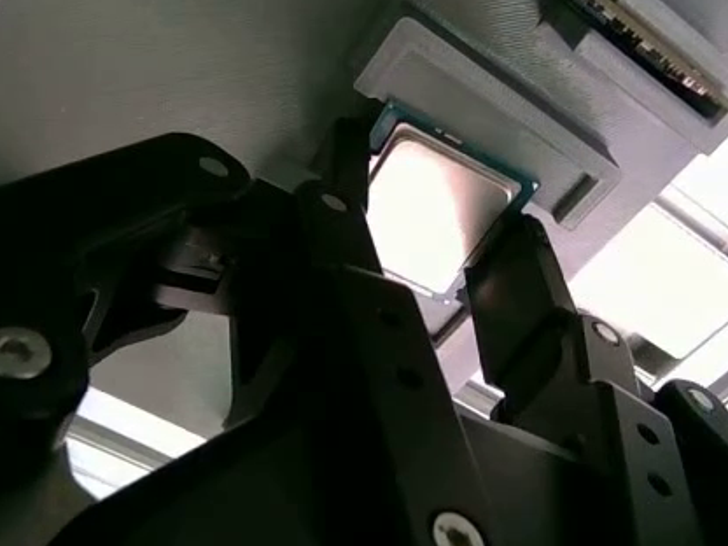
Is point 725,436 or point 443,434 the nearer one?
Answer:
Point 443,434.
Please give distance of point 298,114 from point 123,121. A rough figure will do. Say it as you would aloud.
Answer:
Thirty-nine millimetres.
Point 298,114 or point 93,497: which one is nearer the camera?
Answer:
Point 93,497.
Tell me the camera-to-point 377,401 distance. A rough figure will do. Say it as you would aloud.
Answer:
Seventy-six millimetres.
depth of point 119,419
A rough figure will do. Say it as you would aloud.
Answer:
Two hundred thirteen millimetres.
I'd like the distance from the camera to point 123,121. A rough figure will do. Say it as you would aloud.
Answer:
One hundred fifty-two millimetres.
